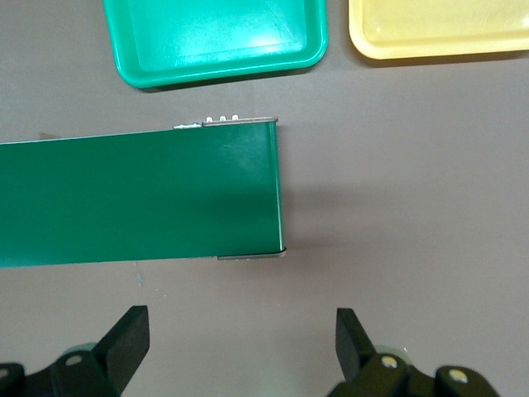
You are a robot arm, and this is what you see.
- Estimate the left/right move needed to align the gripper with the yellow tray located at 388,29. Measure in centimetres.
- Roughly 16.0 cm to the right for the yellow tray located at 388,29.
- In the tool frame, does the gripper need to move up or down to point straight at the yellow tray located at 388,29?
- For pointing at the yellow tray located at 388,29, the required vertical shift in the gripper's frame is up.
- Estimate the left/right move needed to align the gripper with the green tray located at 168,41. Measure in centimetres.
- Roughly 10.9 cm to the left for the green tray located at 168,41.
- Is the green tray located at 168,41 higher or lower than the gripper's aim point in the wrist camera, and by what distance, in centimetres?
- Approximately 22.7 cm up.
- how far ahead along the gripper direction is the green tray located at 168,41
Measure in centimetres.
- Roughly 25.9 cm.
